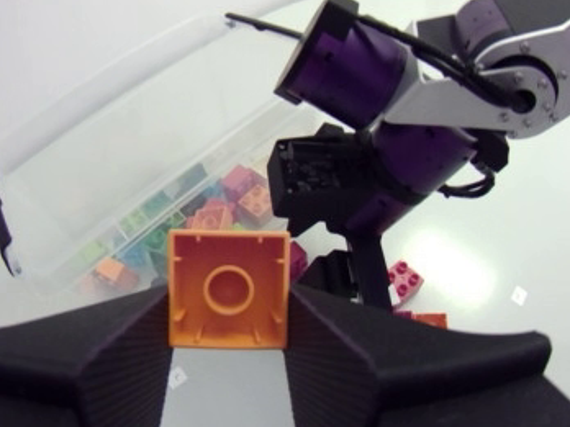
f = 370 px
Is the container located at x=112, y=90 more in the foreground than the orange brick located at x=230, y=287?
no
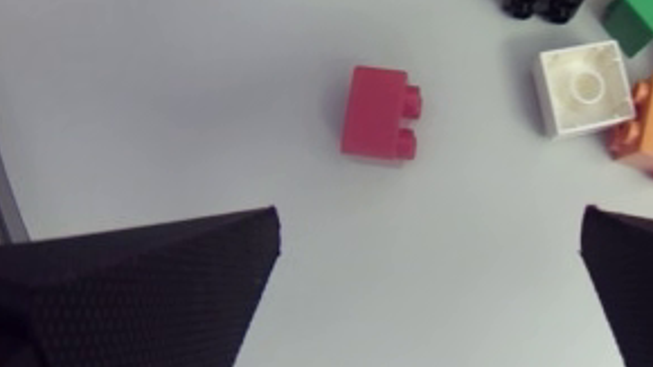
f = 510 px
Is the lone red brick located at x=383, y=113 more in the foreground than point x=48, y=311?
no
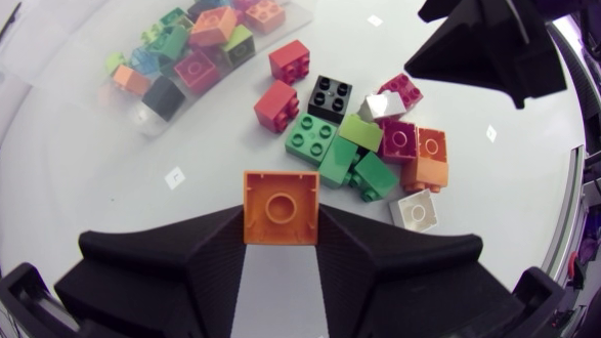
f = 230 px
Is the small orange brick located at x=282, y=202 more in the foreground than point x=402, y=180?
yes
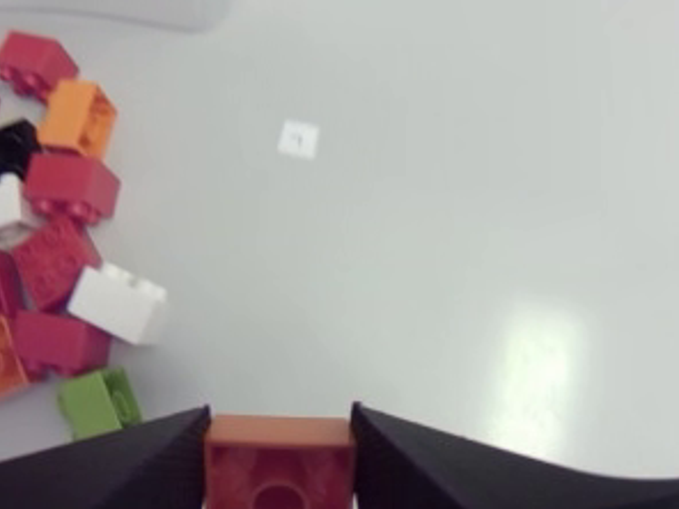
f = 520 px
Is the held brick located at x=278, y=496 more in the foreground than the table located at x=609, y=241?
yes
